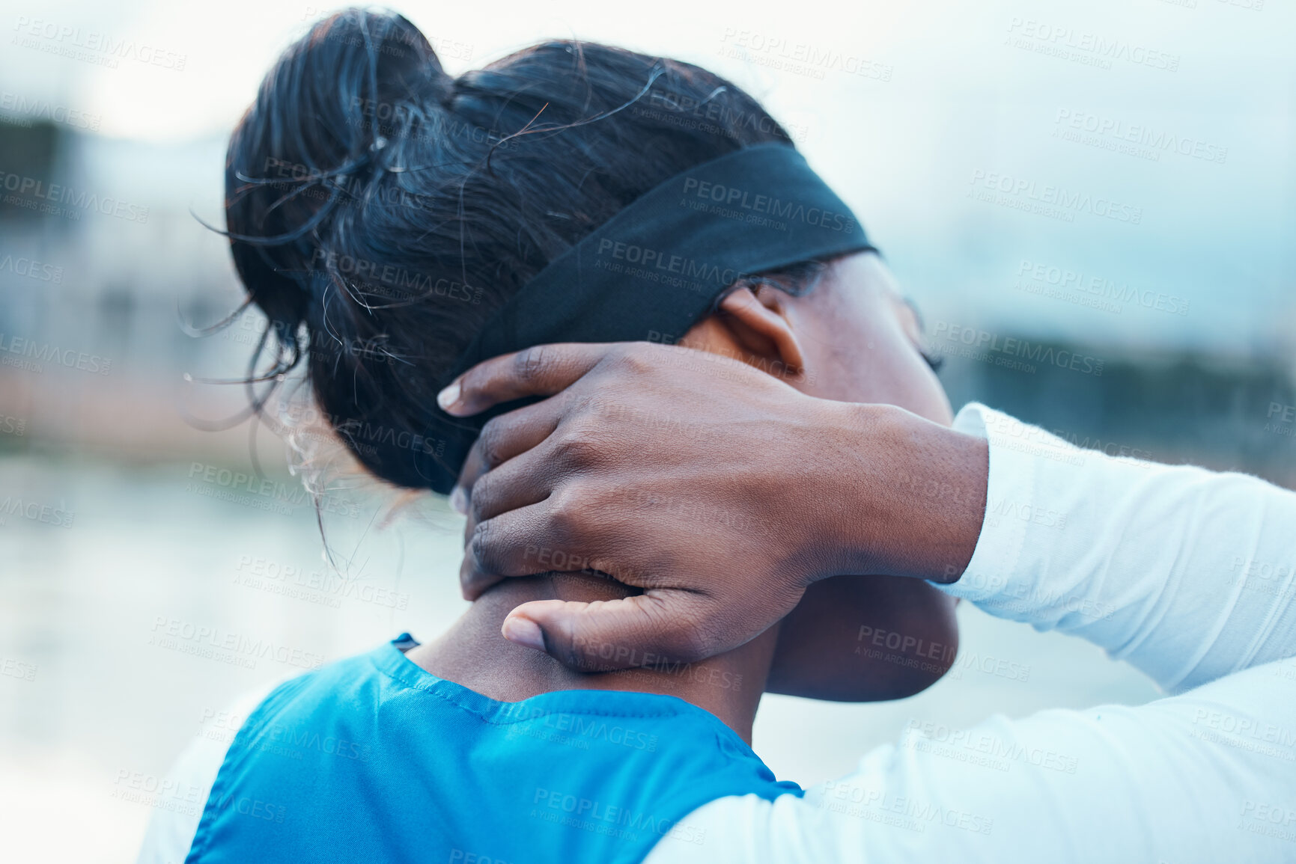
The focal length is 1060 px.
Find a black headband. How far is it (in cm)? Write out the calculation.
Position in the image: (659, 268)
Edge pixels: (418, 455), (815, 175)
Apparent size = sqrt((815 - 418)^2 + (455 - 175)^2) = 486 px
True size ≈ 17.5 cm
Depth = focal length * true size / apparent size = 1060 * 17.5 / 486 = 38.2 cm
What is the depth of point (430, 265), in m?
0.385
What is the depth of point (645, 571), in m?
0.326
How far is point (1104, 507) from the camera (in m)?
0.333
